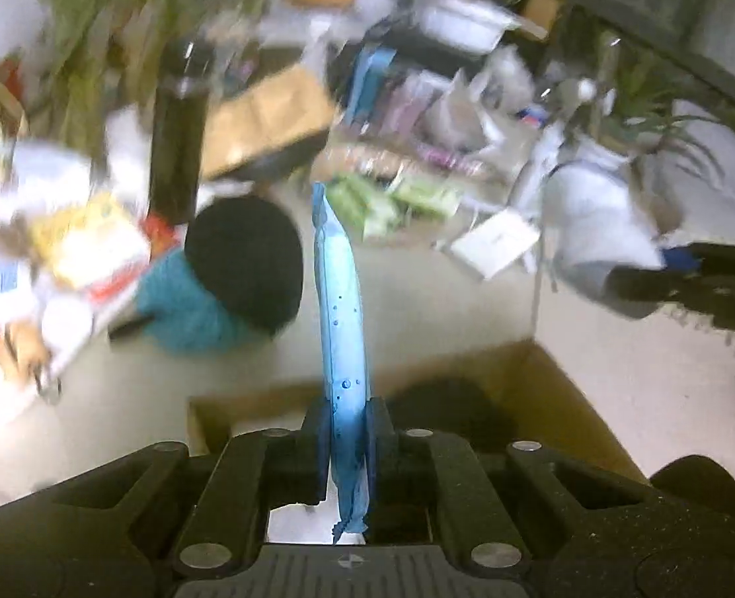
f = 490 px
excess range of the spot at pixel (686, 26) relative to the spot at pixel (277, 446)	152.4 centimeters
farthest of the spot at pixel (708, 59) and the spot at pixel (480, 95)	the spot at pixel (708, 59)
the spot at pixel (603, 259) z-depth	26.8 centimeters
greater camera distance (the spot at pixel (562, 32), the spot at pixel (228, 107))	the spot at pixel (562, 32)
Euclidean distance the spot at pixel (228, 107) to the spot at pixel (480, 95)	62.4 centimeters
